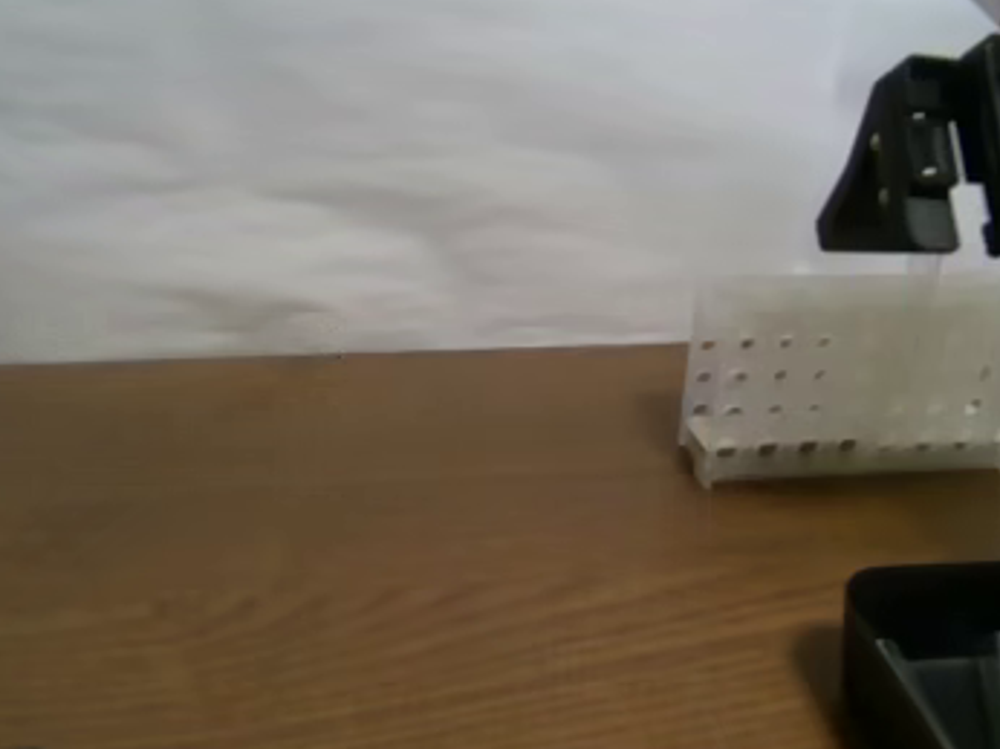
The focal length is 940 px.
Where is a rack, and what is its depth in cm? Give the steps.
Position in the image: (874, 377)
Endpoints: (863, 272), (873, 472)
Size in pixels = √((873 - 863)² + (472 - 272)²) = 200 px
True size ≈ 10.6 cm
Distance = focal length × true size / size in pixels = 940 × 10.6 / 200 = 49.8 cm
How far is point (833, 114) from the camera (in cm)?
59.1
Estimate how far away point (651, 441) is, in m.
0.534
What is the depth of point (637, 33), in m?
0.552
